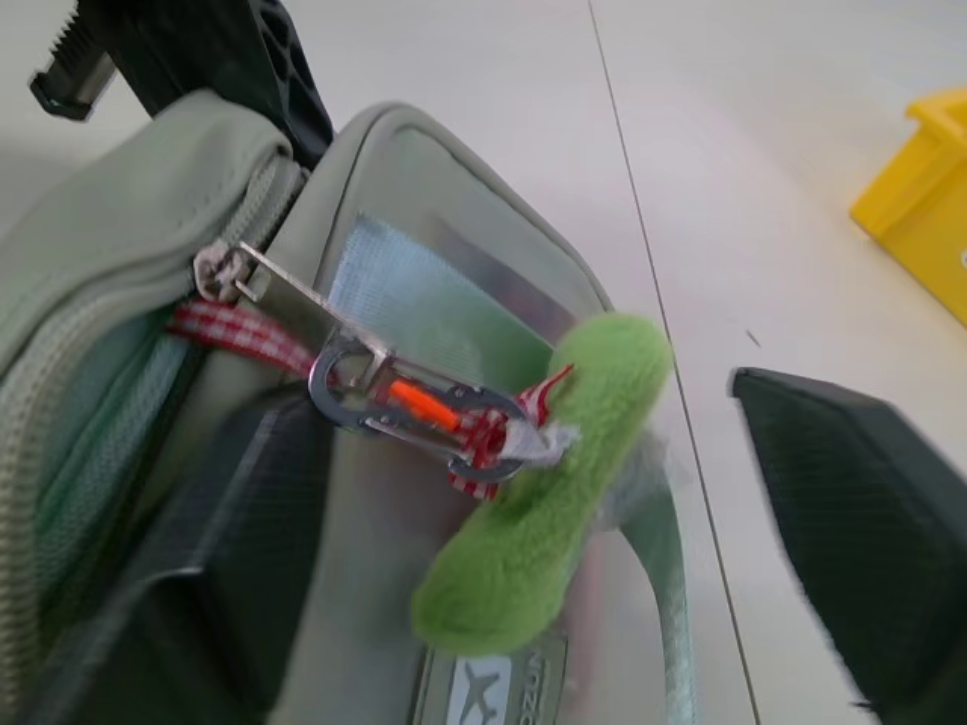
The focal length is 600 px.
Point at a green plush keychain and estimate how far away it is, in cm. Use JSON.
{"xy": [544, 490], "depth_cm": 9.3}
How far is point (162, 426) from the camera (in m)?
0.08
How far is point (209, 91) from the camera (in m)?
0.13
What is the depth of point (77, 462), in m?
0.07
